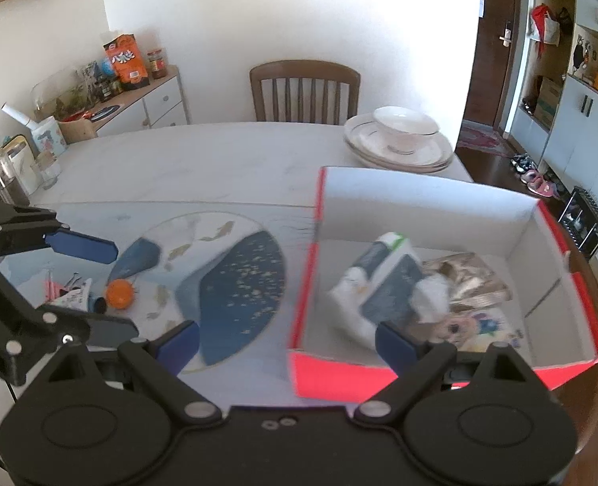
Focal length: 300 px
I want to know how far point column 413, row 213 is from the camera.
Around 32.8 centimeters.

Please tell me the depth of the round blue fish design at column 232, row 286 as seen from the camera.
Around 33.5 centimeters.

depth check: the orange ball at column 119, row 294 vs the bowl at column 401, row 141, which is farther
The bowl.

